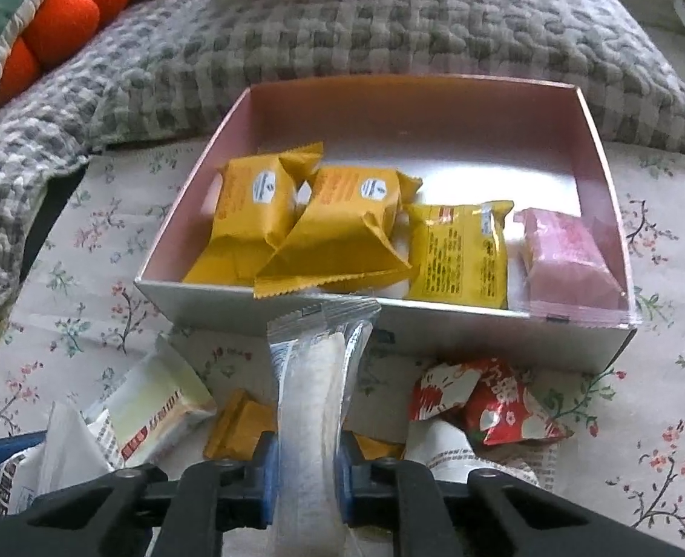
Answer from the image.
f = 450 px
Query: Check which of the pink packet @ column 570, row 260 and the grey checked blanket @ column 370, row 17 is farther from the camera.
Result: grey checked blanket
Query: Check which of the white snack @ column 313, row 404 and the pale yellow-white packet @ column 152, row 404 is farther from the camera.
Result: pale yellow-white packet
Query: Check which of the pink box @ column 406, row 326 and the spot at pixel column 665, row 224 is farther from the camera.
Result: spot at pixel column 665, row 224
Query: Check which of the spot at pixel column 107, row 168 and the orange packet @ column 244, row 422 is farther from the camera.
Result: spot at pixel column 107, row 168
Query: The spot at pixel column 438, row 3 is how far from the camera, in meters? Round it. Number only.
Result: 0.32
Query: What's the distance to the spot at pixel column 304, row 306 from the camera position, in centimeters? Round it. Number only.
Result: 21
